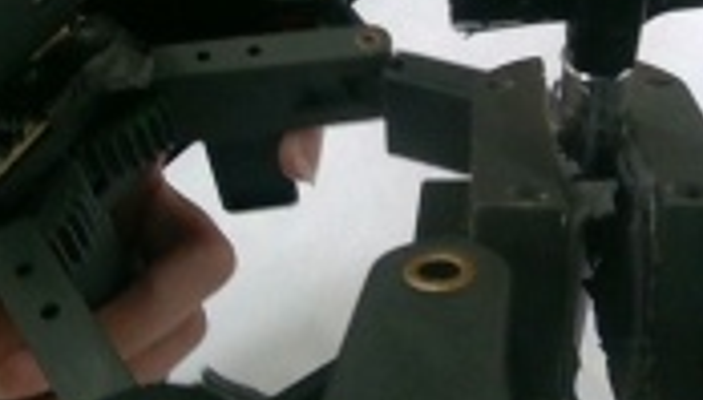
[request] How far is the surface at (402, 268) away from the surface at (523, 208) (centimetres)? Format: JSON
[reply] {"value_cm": 1.3}
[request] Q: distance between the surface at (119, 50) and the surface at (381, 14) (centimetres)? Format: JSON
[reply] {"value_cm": 32.1}
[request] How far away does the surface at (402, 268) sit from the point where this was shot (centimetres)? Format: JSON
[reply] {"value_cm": 7.4}
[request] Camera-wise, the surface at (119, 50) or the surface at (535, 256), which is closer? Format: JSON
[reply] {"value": "surface at (535, 256)"}
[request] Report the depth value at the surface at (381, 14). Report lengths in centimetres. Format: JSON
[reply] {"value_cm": 49.2}
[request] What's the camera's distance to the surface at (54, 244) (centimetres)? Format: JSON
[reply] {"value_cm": 17.2}
